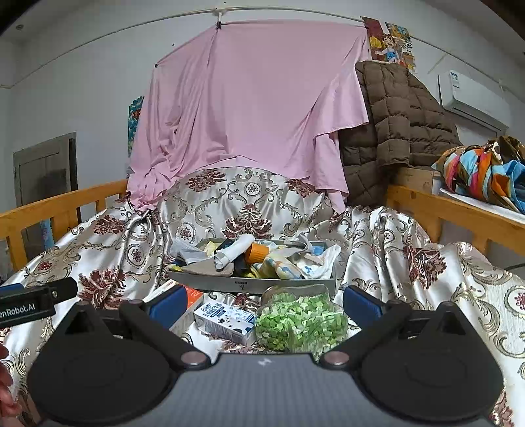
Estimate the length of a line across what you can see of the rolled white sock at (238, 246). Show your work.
Actual size: about 10.5 cm
Edge pixels: (215, 262), (254, 236)
Size in the image = sqrt((254 - 215)^2 + (262 - 236)^2) = 47 px
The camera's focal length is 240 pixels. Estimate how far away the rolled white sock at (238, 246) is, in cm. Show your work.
Distance from the camera = focal length * actual size / size in the image = 240 * 10.5 / 47 = 53.6 cm
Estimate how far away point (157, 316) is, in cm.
9.3
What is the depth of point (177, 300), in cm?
11.2
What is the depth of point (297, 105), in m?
1.170
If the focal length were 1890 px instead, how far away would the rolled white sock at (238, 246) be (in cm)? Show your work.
Distance from the camera = focal length * actual size / size in the image = 1890 * 10.5 / 47 = 422.2 cm
